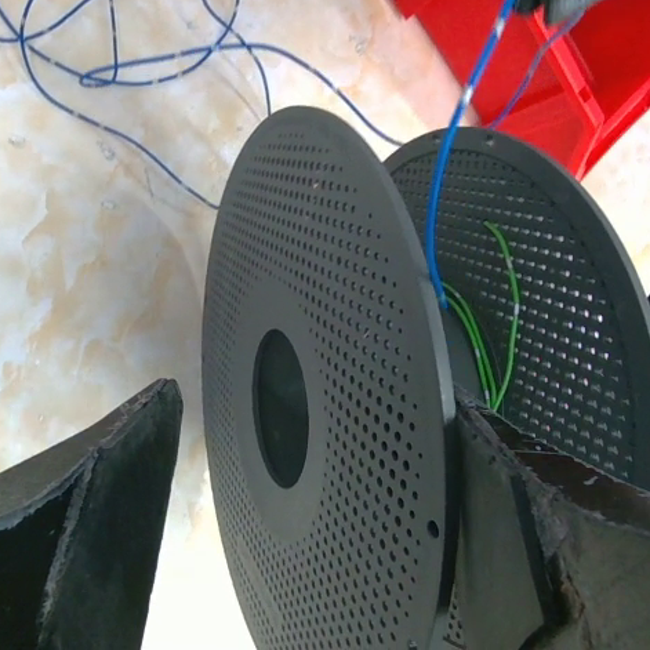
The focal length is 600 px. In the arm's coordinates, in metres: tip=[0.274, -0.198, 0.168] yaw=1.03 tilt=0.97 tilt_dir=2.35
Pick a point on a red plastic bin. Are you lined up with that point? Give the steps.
Red plastic bin: pixel (609, 64)
Going straight down, the gripper lands at: (251, 385)
Gap right in the picture ~ 0.267 m
Gap up in the picture ~ 0.201 m
Picture right, in the arm's axes = (cos(yaw), sin(yaw)) = (cos(1.03), sin(1.03)) = (0.515, 0.857)
Picture up, in the arm's axes = (-sin(yaw), cos(yaw)) = (-0.857, 0.515)
Move = gap right * picture right + gap up * picture up = 0.267 * (0.515, 0.857) + 0.201 * (-0.857, 0.515) = (-0.035, 0.332) m
Target = tip + move = (0.274, -0.198) + (-0.035, 0.332) = (0.239, 0.134) m
Length of the move = sqrt((-0.035)**2 + 0.332**2) = 0.334 m
Lined up (within 0.02 m)? 0.334 >= 0.02, so no
